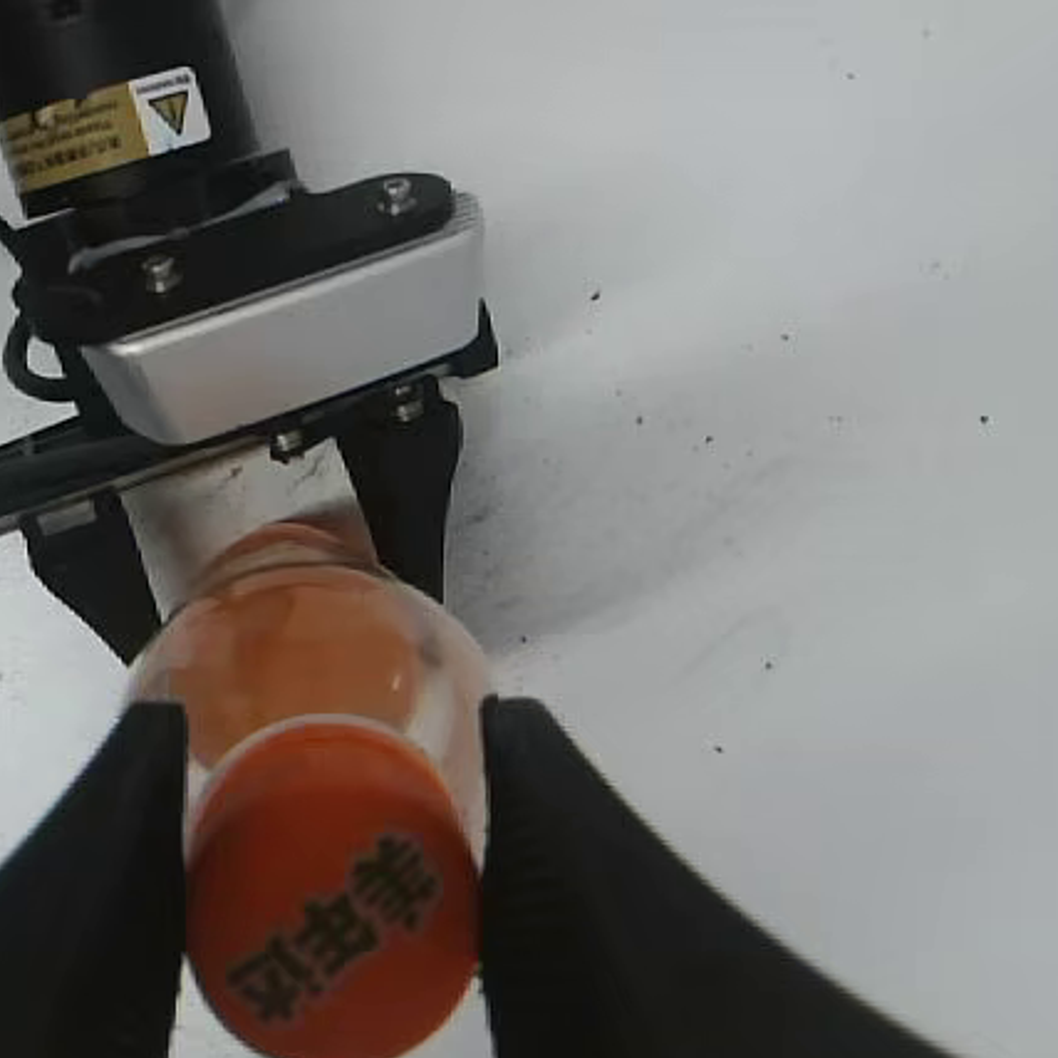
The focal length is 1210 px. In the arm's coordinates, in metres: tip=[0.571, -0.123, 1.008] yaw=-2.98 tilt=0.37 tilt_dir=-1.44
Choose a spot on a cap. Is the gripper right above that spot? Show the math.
Cap: at (338, 922)
Spot straight below the gripper: (338, 805)
Gap right in the picture ≈ 0.000 m
Gap up in the picture ≈ -0.006 m
Picture right, in the arm's axes = (cos(yaw), sin(yaw)) = (cos(-2.98), sin(-2.98)) = (-0.987, -0.161)
Picture up, in the arm's axes = (-sin(yaw), cos(yaw)) = (0.161, -0.987)
Move = gap right × picture right + gap up × picture up = 0.000 × (-0.987, -0.161) + (-0.006) × (0.161, -0.987) = (-0.001, 0.006) m
Target = tip + move = (0.571, -0.123) + (-0.001, 0.006) = (0.570, -0.117) m
Length of the move = √((-0.001)² + 0.006²) = 0.006 m
Lined up (within 0.02 m)? 0.006 < 0.02, so yes
